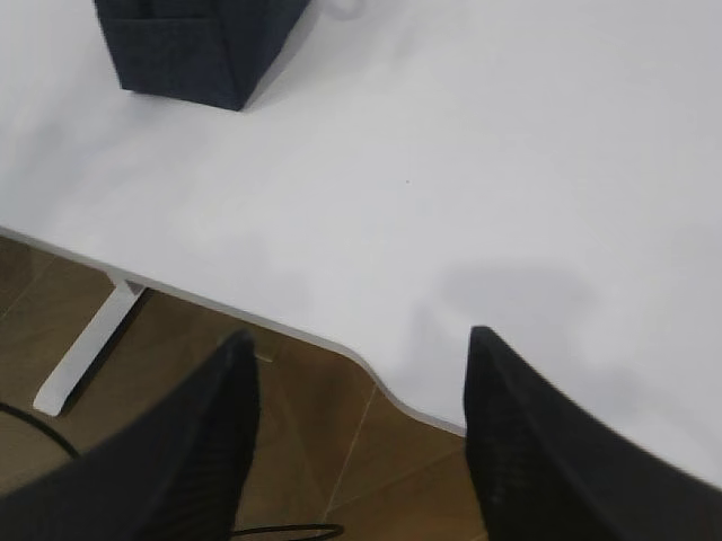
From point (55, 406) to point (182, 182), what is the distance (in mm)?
933

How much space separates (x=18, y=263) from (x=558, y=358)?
144.9 centimetres

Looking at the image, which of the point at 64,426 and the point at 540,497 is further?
the point at 64,426

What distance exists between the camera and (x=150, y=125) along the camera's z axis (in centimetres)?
48.9

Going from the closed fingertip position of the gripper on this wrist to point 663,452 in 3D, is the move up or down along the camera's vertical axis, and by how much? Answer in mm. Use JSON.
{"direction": "down", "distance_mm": 87}

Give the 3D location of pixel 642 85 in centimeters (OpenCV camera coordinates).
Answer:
(24.2, -14.3, 48.5)

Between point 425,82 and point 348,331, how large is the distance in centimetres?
25.7

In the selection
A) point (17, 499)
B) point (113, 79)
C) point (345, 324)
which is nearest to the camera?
point (17, 499)

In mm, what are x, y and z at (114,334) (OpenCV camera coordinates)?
(-558, 189, 1250)

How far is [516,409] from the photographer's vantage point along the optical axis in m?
0.09

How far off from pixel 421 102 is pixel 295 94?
0.12 meters

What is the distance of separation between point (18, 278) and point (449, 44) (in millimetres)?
1287

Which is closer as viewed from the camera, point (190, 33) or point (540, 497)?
point (540, 497)

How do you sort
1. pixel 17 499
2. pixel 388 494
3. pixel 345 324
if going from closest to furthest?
pixel 17 499, pixel 345 324, pixel 388 494

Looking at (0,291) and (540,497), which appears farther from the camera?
(0,291)

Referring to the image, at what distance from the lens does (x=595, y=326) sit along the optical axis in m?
0.36

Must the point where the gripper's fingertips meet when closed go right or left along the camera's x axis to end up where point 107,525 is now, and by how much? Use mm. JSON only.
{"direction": "left", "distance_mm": 25}

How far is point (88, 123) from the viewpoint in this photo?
49.4 centimetres

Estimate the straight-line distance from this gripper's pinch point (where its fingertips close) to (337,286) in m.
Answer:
0.26

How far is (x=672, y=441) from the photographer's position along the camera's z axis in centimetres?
31.4

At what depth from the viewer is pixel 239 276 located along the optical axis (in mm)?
393

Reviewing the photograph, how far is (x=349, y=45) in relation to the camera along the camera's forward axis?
54.1 cm

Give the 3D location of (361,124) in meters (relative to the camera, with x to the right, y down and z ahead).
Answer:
(-0.002, -0.108, 0.475)

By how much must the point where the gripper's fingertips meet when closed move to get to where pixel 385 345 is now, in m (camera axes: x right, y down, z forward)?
(0.015, 0.036, 0.235)

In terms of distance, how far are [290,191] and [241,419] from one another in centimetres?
34.4

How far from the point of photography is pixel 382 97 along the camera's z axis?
494 mm

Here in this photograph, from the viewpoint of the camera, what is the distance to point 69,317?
1.31 metres
